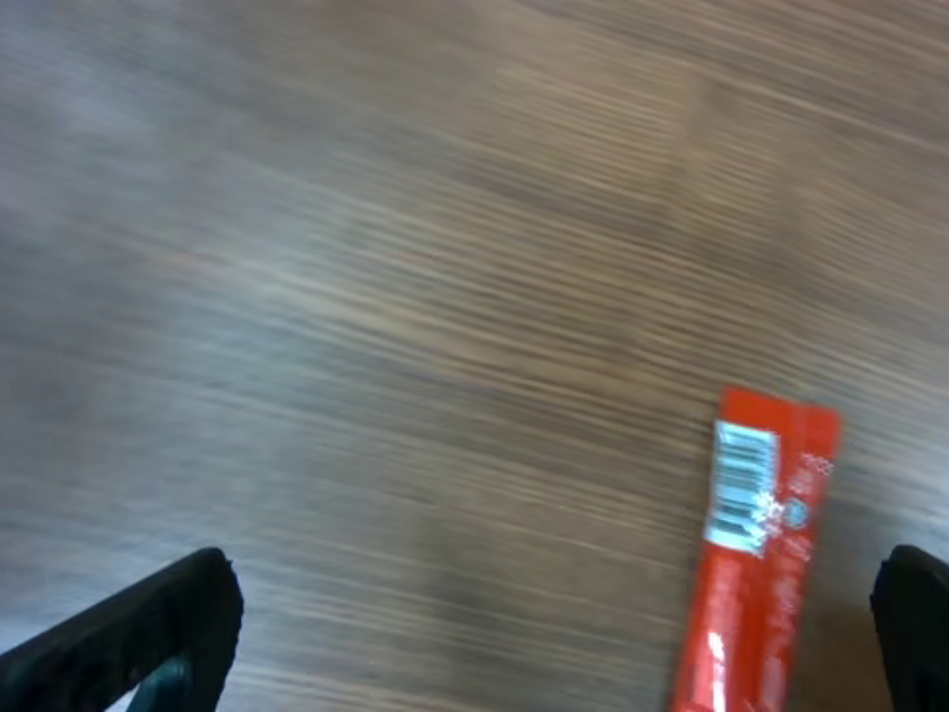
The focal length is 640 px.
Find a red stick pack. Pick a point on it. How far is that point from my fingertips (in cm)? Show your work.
Where the fingertips would meet: at (556, 585), depth ≈ 9.5 cm
Red stick pack: at (777, 436), depth ≈ 17.7 cm
Forward = object depth − fingertip depth = 17.7 − 9.5 = 8.2 cm
Right of the fingertips ≈ 6.0 cm
Down from the fingertips ≈ -1.2 cm
Total distance = √(forward² + right² + down²) = √(8.2² + 6.0² + (-1.2)²) = 10.2 cm
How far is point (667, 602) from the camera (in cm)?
17.7
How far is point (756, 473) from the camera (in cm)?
17.5
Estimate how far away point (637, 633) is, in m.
0.176
